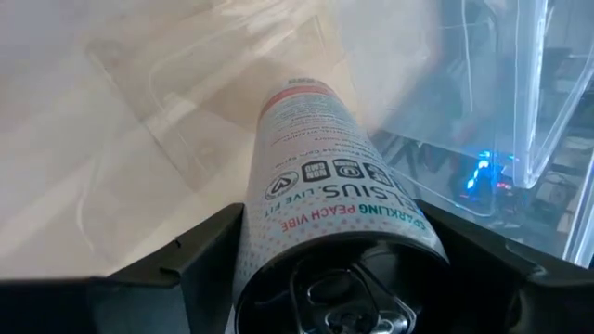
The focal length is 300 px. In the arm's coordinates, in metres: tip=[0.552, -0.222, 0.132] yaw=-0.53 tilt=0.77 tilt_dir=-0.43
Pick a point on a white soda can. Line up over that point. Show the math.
White soda can: at (325, 158)
Spot straight below the gripper: (181, 156)
Error right in the picture ≈ -0.006 m (as if seen from straight overhead; perspective puts the point's pixel right of the landing spot)
Error up in the picture ≈ 0.023 m
Picture right, in the arm's axes = (cos(yaw), sin(yaw)) = (cos(-0.53), sin(-0.53)) = (0.863, -0.506)
Picture up, in the arm's axes = (-sin(yaw), cos(yaw)) = (0.506, 0.863)
Move = error right × picture right + error up × picture up = -0.006 × (0.863, -0.506) + 0.023 × (0.506, 0.863) = (0.006, 0.023) m
Target = tip + move = (0.552, -0.222) + (0.006, 0.023) = (0.558, -0.199) m
Distance to move = √(0.006² + 0.023²) = 0.024 m
Already lined up (within 0.02 m)? 0.024 ≥ 0.02, so no
